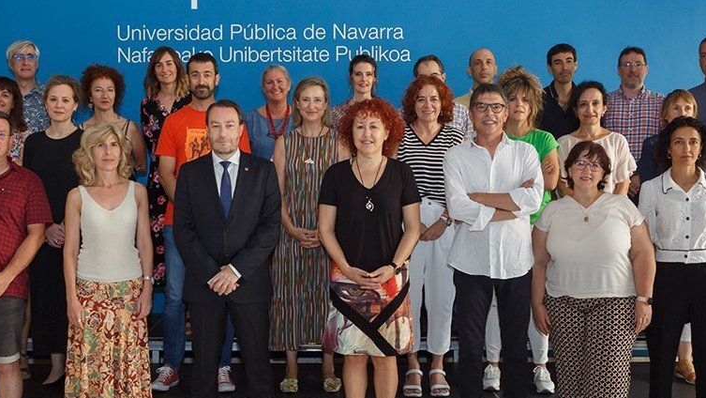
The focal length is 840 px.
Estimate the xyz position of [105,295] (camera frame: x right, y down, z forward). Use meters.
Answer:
(-1.15, 0.45, 3.80)

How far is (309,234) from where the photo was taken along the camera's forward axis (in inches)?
165

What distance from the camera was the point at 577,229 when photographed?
3951 mm

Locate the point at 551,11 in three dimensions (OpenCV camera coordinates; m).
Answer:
(1.40, -1.32, 6.02)

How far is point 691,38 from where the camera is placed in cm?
609

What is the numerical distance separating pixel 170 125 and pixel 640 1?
3.58 meters

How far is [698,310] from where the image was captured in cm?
407

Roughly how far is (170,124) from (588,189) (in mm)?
2101

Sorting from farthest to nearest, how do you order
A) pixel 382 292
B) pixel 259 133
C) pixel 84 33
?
1. pixel 84 33
2. pixel 259 133
3. pixel 382 292

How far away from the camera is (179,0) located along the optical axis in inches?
230

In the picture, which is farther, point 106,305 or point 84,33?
point 84,33

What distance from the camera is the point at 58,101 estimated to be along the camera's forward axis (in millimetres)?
4197

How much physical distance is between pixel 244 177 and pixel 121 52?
8.28 feet

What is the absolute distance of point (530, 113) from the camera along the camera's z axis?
14.4 feet

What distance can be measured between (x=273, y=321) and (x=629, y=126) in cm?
249

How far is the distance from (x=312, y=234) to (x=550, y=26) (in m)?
2.80

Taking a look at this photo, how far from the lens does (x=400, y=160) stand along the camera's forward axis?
4.24 m

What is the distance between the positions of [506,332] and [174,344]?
5.71 ft

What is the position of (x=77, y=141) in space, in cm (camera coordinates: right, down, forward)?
(-143, -30, 425)

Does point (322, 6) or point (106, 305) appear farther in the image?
point (322, 6)

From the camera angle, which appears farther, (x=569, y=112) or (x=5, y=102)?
(x=569, y=112)

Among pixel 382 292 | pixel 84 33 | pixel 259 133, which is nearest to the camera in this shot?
pixel 382 292

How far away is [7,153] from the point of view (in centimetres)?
409
